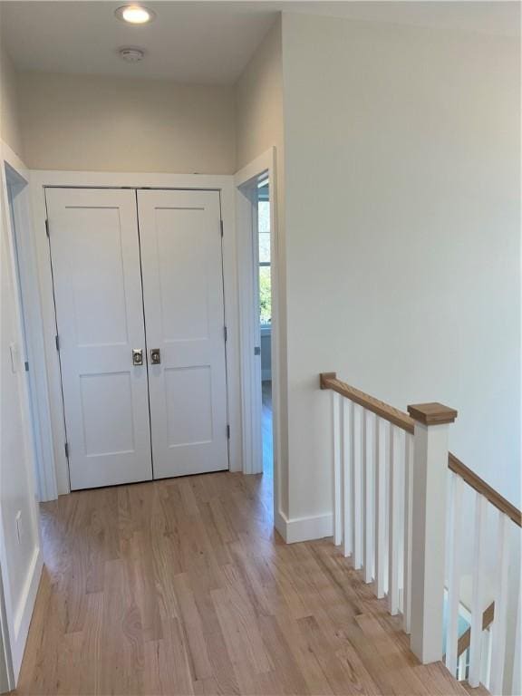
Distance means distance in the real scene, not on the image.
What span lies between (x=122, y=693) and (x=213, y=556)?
86 centimetres

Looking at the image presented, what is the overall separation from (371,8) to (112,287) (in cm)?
211

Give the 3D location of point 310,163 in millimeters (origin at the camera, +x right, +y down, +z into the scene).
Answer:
(240, -898, 2430)

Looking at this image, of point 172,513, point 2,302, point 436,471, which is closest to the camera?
point 436,471

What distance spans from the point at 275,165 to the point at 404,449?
151 centimetres

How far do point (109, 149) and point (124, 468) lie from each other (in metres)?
2.10

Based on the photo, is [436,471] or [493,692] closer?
[436,471]

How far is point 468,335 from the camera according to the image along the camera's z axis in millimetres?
2834

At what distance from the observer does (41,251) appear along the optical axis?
3.09 meters

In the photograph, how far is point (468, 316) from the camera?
9.27ft

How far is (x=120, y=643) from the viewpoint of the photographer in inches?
78.9

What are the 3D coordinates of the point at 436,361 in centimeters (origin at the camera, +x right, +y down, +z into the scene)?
(98, 7, 279)

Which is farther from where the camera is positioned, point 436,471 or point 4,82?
point 4,82

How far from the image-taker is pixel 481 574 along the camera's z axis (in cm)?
190

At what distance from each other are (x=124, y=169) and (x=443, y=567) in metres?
2.82

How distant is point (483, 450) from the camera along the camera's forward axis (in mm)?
2953

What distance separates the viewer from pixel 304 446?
263cm

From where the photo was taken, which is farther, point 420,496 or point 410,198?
point 410,198

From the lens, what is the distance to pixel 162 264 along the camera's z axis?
10.9ft

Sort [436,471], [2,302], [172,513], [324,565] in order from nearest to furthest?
[436,471]
[2,302]
[324,565]
[172,513]

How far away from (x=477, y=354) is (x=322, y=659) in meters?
1.81

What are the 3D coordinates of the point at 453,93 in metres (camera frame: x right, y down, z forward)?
(1.01, -1.34, 2.63)

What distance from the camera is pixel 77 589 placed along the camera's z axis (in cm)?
235
